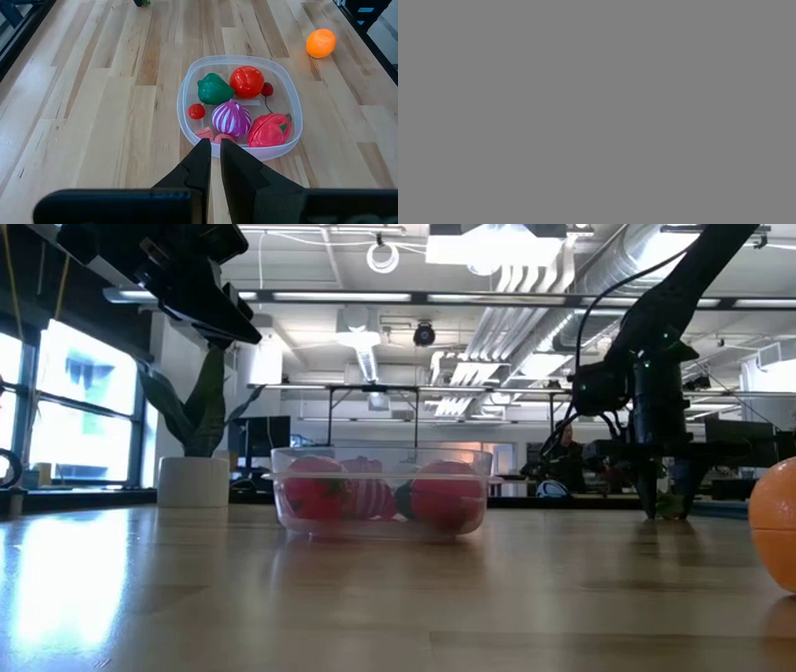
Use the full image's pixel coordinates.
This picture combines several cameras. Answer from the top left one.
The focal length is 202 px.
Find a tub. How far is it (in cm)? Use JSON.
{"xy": [181, 106], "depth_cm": 33.9}
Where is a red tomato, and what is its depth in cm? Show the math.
Location: (246, 81)
Endpoints: (229, 82), (264, 82)
Size in pixels = 264 - 229 = 35 px
True size ≈ 5.5 cm
Distance from the camera = focal length × true size / size in pixels = 202 × 5.5 / 35 = 31.7 cm
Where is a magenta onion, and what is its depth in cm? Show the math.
Location: (231, 117)
Endpoints: (215, 108), (248, 130)
Size in pixels = √((248 - 215)² + (130 - 108)²) = 40 px
True size ≈ 5.6 cm
Distance from the camera = focal length × true size / size in pixels = 202 × 5.6 / 40 = 28.3 cm
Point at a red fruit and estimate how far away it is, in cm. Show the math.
Location: (268, 128)
Endpoints: (250, 130), (290, 130)
Size in pixels = 290 - 250 = 40 px
True size ≈ 5.4 cm
Distance from the camera = focal length × true size / size in pixels = 202 × 5.4 / 40 = 27.3 cm
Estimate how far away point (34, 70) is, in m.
0.379
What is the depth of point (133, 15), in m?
0.487
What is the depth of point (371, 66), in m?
0.414
